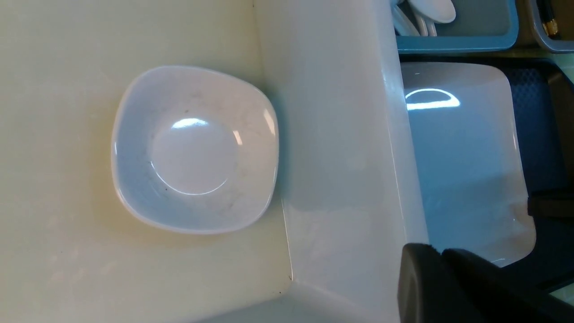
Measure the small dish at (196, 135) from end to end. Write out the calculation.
Actual size ≈ 12.7 cm
Edge pixels: (112, 140), (277, 161)
Size in pixels = √((277 − 112)² + (161 − 140)²) = 166 px
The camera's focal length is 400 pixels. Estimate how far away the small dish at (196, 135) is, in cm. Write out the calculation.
Depth = focal length × actual size ÷ size in pixels = 400 × 12.7 ÷ 166 = 30.6 cm
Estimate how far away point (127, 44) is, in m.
0.32
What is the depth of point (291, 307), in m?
0.35
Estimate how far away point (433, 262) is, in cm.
10.2
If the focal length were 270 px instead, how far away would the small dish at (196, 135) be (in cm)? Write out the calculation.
Depth = focal length × actual size ÷ size in pixels = 270 × 12.7 ÷ 166 = 20.7 cm
